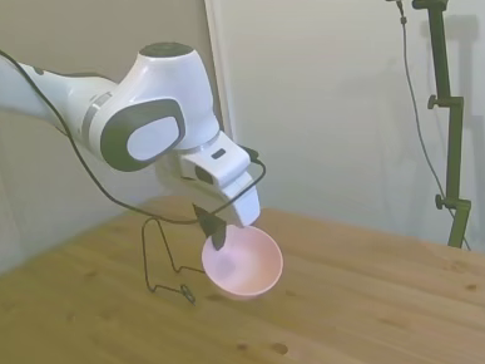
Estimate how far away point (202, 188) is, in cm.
71.5
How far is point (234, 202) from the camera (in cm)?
66.1
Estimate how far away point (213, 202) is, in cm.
71.1
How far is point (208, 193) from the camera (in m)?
0.71
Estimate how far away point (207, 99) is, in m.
0.65
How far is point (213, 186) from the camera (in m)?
0.67
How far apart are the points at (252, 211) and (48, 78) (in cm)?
31.8
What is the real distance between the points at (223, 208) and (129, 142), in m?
0.19
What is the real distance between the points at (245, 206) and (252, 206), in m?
0.01
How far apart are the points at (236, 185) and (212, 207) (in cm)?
7.9
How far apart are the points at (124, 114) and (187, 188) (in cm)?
21.1
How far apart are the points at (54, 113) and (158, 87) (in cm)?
15.0
